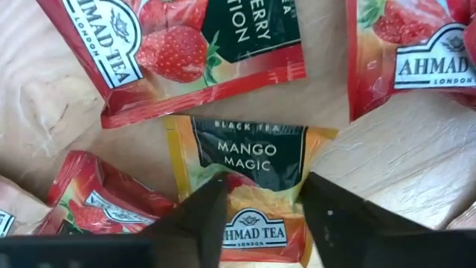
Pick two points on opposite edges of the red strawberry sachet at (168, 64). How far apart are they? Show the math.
Actual size ≈ 7.2 cm
Edge pixels: (82, 64), (303, 64)
Apparent size = 303 - 82 = 221 px
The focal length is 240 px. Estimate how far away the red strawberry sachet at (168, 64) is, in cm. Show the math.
Depth = focal length · actual size / apparent size = 240 · 7.2 / 221 = 7.8 cm
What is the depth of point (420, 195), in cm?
9.7
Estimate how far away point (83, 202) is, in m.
0.094
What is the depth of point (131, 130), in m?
0.090
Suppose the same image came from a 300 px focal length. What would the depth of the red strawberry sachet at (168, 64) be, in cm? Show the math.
Depth = focal length · actual size / apparent size = 300 · 7.2 / 221 = 9.8 cm
